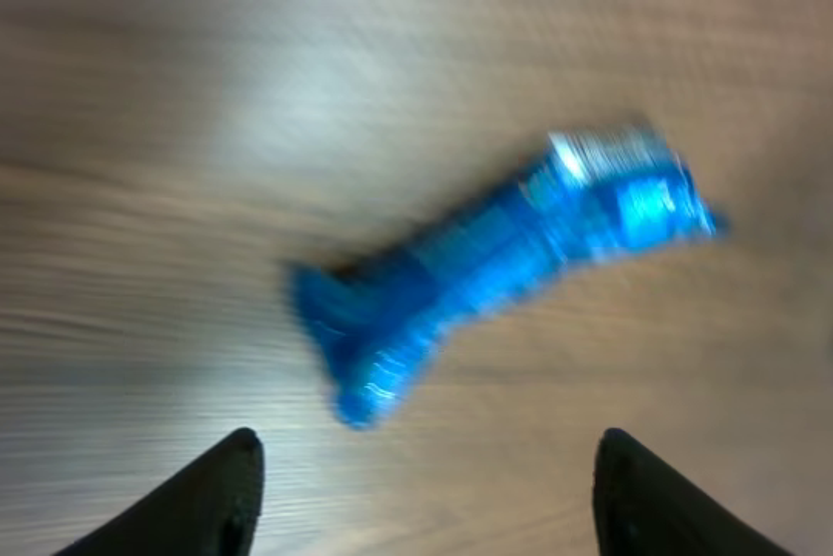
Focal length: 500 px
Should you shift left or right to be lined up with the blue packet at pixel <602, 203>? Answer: right
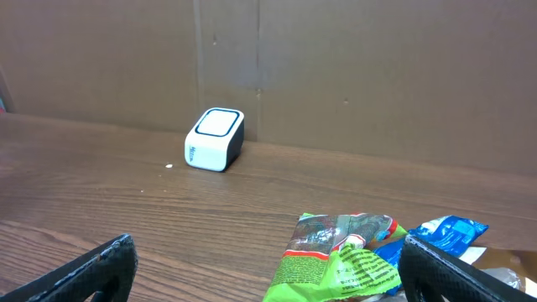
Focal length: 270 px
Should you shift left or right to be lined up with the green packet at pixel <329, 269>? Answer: right
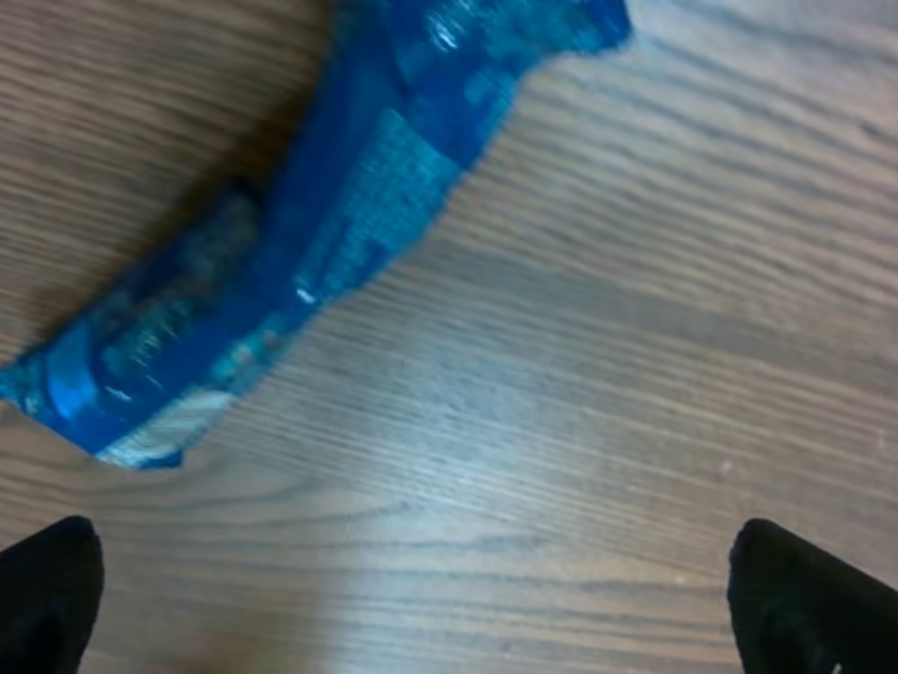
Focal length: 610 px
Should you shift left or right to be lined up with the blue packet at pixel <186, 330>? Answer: left
